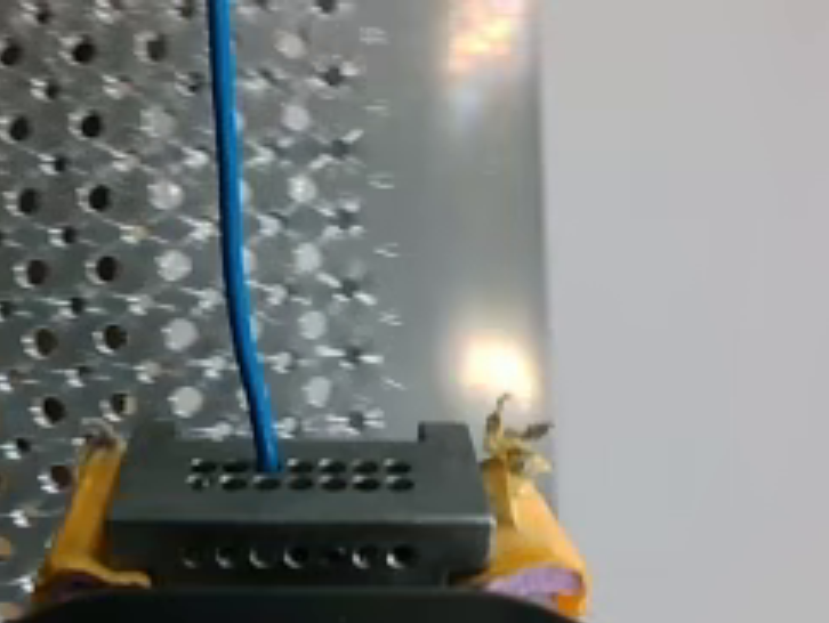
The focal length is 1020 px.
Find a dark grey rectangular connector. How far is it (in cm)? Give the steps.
Location: (371, 511)
Edges: (111, 504), (488, 504)
Size in pixels = 488 - 111 = 377 px
True size ~ 4.4 cm
Distance from the camera = focal length * true size / size in pixels = 1020 * 4.4 / 377 = 11.9 cm
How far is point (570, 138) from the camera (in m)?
0.32
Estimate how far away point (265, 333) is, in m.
0.30
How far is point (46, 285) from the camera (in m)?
0.30
